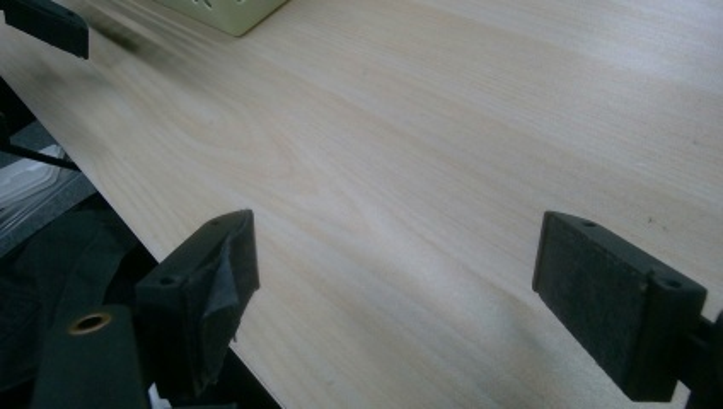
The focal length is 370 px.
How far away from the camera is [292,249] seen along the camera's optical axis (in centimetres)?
14.3

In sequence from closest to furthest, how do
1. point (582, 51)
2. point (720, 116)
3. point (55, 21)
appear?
point (720, 116), point (582, 51), point (55, 21)

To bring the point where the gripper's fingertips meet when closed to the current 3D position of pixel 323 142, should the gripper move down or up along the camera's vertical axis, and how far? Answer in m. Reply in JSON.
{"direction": "up", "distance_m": 0.035}

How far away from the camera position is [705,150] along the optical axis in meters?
0.132

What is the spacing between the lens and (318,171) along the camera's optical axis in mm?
160

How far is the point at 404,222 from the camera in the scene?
0.140 metres

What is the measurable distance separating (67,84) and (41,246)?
0.127m

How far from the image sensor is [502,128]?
154mm

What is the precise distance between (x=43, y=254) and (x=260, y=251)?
0.235 metres

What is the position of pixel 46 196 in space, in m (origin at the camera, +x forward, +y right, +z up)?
(1.100, -0.939, 0.023)

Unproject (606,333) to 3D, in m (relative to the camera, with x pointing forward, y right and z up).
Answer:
(0.072, 0.048, -0.025)

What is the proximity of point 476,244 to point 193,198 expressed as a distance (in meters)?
0.122

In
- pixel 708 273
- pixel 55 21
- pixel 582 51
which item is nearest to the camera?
pixel 708 273

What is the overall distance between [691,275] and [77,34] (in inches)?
11.95

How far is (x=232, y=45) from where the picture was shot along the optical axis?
223mm

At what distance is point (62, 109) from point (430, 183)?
227 mm

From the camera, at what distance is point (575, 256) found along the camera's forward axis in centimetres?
8.1

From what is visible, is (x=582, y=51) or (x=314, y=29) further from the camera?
(x=314, y=29)

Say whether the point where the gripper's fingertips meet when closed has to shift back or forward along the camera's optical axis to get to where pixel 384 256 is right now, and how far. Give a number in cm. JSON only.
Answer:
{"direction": "forward", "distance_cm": 2.2}

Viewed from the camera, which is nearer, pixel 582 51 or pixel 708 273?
pixel 708 273

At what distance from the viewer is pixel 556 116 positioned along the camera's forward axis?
0.152 metres

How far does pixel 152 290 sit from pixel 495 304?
98 mm

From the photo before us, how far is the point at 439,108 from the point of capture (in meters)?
0.166

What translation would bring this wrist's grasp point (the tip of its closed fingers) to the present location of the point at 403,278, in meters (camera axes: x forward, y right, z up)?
(0.016, 0.006, -0.019)

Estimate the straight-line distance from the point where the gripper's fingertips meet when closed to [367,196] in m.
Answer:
0.038

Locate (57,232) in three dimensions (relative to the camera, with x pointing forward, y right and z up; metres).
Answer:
(0.278, -0.230, -0.021)

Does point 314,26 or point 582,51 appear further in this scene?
point 314,26
